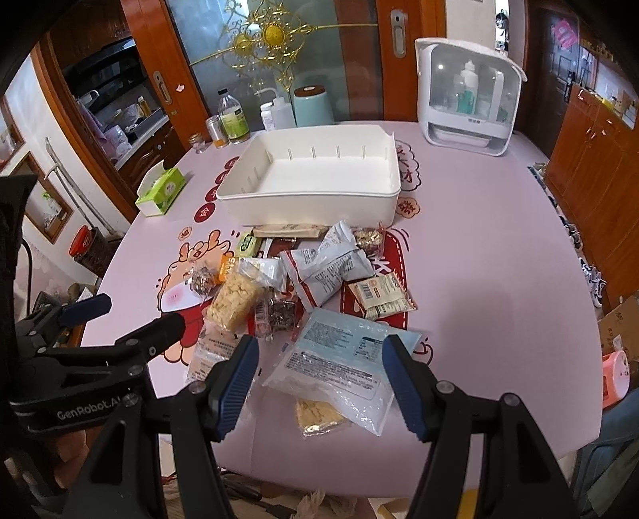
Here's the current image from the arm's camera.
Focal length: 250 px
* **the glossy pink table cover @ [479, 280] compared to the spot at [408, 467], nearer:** The spot at [408, 467]
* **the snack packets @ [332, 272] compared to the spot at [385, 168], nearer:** The snack packets @ [332, 272]
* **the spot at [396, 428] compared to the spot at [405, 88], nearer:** The spot at [396, 428]
